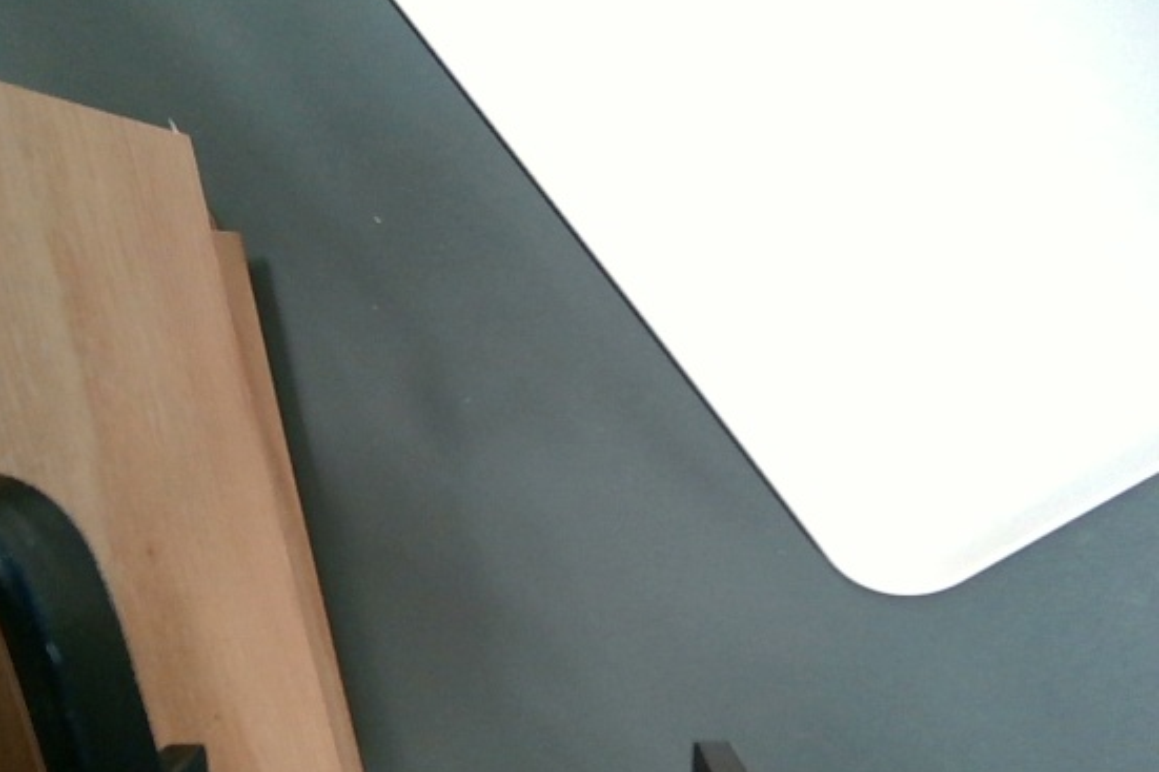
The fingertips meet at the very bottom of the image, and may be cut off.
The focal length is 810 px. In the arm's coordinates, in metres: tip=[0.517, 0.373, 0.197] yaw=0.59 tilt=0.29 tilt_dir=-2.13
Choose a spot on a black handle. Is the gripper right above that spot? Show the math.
Black handle: pixel (47, 669)
Going straight down, the gripper lands at: (606, 482)
Gap right in the picture ≈ -0.026 m
Gap up in the picture ≈ 0.045 m (measured parallel to the ground, though from here the point appears below the landing spot)
Picture right, in the arm's axes = (cos(yaw), sin(yaw)) = (cos(0.59), sin(0.59)) = (0.831, 0.556)
Picture up, in the arm's axes = (-sin(yaw), cos(yaw)) = (-0.556, 0.831)
Move = gap right * picture right + gap up * picture up = -0.026 * (0.831, 0.556) + 0.045 * (-0.556, 0.831) = (-0.047, 0.023) m
Target = tip + move = (0.517, 0.373) + (-0.047, 0.023) = (0.470, 0.396) m
Distance to move = sqrt((-0.047)^2 + 0.023^2) = 0.052 m
Lined up (within 0.02 m)? 0.052 >= 0.02, so no
